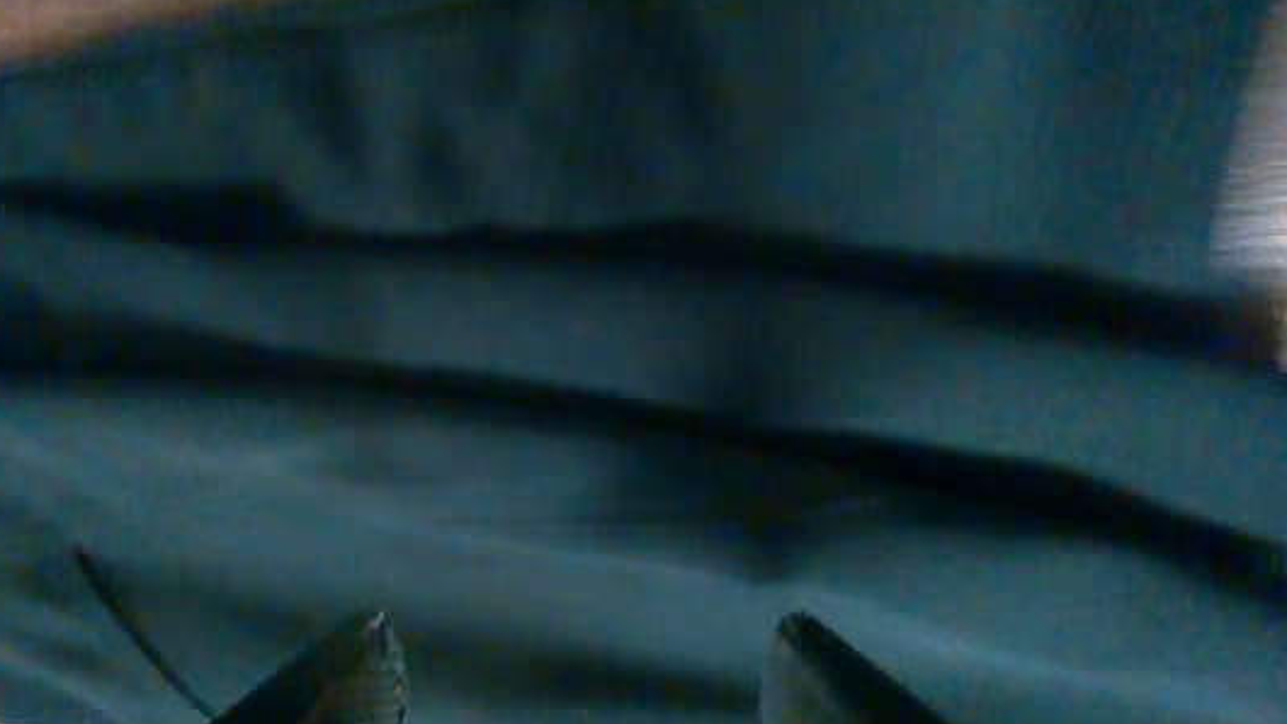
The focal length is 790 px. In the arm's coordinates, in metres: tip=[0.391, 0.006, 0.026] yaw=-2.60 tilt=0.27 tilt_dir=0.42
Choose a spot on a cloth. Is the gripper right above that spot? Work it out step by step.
Cloth: at (596, 309)
Where the gripper would land: (636, 508)
Gap right in the picture ≈ -0.008 m
Gap up in the picture ≈ 0.032 m
Picture right, in the arm's axes = (cos(yaw), sin(yaw)) = (cos(-2.60), sin(-2.60)) = (-0.857, -0.516)
Picture up, in the arm's axes = (-sin(yaw), cos(yaw)) = (0.516, -0.857)
Move = gap right · picture right + gap up · picture up = -0.008 · (-0.857, -0.516) + 0.032 · (0.516, -0.857) = (0.023, -0.023) m
New position = tip + move = (0.391, 0.006) + (0.023, -0.023) = (0.414, -0.017) m
Distance to move = √(0.023² + (-0.023)²) = 0.033 m
Lined up (within 0.02 m)? 0.033 ≥ 0.02, so no
